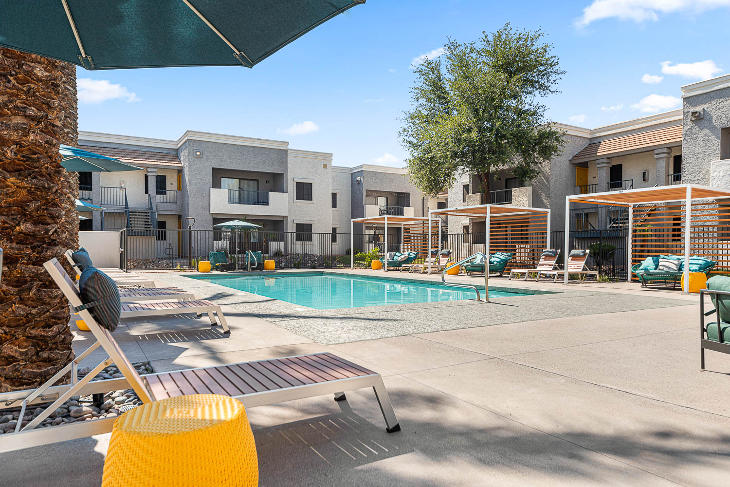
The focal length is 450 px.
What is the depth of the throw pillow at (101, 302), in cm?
222.9
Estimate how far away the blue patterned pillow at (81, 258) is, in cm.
335.4
